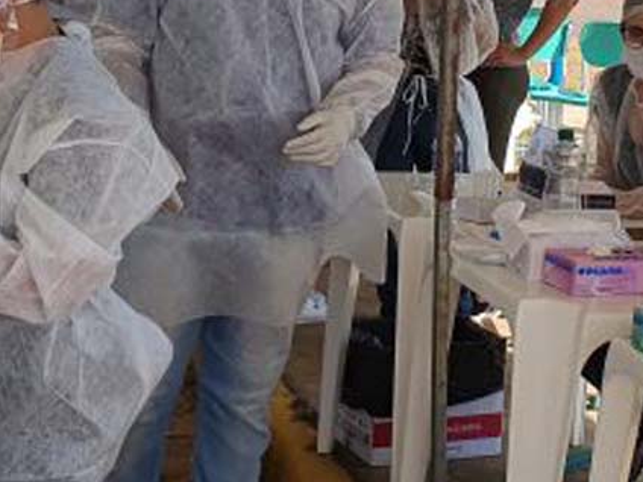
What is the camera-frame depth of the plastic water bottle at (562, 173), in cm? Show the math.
Edges: (568, 127), (561, 208)
Actual span across the line of sight ~ 19.6 cm
Span in the image = sqrt((568 - 561)**2 + (208 - 127)**2) = 81 px
Focal length ~ 1440 px
Distance from the camera = focal length * actual span / span in the image = 1440 * 19.6 / 81 = 348.4 cm
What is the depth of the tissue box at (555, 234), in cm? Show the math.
Edges: (506, 253), (619, 220)
Actual span across the line of sight ~ 23.9 cm
Span in the image = sqrt((619 - 506)**2 + (253 - 220)**2) = 118 px
Distance from the camera = focal length * actual span / span in the image = 1440 * 23.9 / 118 = 291.7 cm
